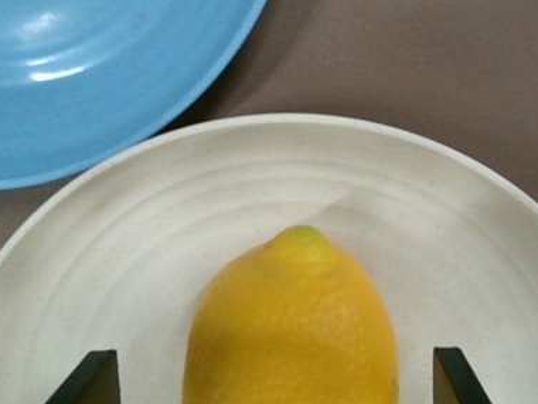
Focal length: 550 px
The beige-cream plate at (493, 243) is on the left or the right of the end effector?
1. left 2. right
2.
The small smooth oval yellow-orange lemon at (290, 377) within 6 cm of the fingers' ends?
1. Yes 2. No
1.
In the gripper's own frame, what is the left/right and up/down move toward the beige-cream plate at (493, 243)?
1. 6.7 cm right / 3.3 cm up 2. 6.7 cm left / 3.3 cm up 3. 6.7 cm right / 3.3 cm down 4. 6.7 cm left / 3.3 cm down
1.
